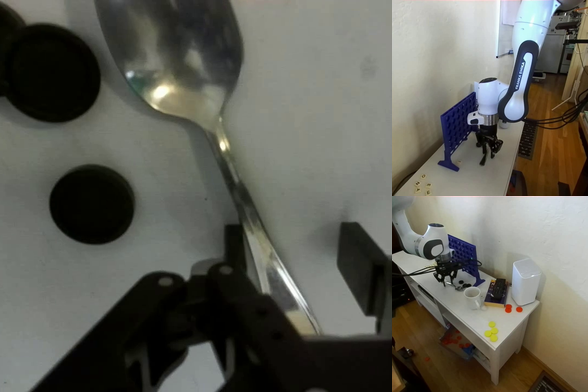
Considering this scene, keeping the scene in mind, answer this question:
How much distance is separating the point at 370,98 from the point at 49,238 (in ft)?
0.447

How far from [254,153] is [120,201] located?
0.054 m

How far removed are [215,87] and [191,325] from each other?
7.8cm

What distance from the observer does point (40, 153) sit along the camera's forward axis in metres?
0.153

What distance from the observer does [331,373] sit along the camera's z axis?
0.249 ft

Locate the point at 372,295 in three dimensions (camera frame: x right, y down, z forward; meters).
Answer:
(0.060, 0.034, 0.132)

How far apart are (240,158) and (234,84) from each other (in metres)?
0.029

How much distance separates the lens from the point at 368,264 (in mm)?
133

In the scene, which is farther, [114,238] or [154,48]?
[114,238]

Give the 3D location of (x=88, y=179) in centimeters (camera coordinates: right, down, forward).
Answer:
(-3.9, -0.6, 15.1)

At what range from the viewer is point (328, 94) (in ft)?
0.472

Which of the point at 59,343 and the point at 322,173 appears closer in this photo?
the point at 322,173

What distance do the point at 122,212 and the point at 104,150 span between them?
24 millimetres

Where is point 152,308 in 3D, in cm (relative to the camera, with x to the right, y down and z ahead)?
(-1.1, 2.9, 10.4)

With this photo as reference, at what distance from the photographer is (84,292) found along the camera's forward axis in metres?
0.175

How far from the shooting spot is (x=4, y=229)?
0.539 ft

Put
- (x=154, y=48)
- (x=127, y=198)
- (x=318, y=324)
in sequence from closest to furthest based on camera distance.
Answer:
(x=154, y=48) → (x=127, y=198) → (x=318, y=324)

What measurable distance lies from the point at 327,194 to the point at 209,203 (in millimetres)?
48

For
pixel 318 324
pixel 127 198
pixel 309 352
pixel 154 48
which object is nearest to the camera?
pixel 309 352

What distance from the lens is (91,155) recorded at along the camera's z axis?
0.502ft

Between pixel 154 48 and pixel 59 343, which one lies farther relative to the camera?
pixel 59 343

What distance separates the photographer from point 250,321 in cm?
9.2

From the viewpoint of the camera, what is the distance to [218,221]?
0.163 m
